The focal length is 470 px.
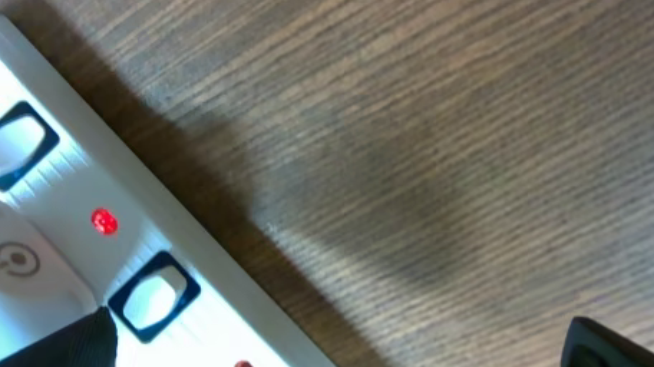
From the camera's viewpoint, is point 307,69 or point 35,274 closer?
point 35,274

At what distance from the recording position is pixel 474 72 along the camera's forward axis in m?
0.113

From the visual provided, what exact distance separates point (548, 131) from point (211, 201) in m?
0.093

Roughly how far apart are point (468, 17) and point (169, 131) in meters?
0.086

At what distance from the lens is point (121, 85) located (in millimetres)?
134

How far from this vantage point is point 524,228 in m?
0.118

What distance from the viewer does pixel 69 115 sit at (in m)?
0.121

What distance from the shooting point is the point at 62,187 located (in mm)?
119

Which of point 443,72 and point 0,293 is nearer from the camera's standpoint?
point 0,293

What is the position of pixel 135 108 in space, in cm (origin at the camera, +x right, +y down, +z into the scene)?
(-5.5, -2.2, 13.5)

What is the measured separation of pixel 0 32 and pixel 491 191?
0.137 m

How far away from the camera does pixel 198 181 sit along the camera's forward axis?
135 mm

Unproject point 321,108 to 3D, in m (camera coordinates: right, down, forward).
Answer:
(-0.001, -0.020, 0.123)

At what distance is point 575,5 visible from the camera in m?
0.105

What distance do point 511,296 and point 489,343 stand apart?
15 mm

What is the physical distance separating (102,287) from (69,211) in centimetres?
2.1

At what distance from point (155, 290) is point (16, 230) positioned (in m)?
0.034

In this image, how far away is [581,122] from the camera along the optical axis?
11.0cm

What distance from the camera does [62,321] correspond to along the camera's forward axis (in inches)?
3.84

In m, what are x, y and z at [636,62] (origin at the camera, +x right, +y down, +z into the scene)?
(0.072, -0.028, 0.105)
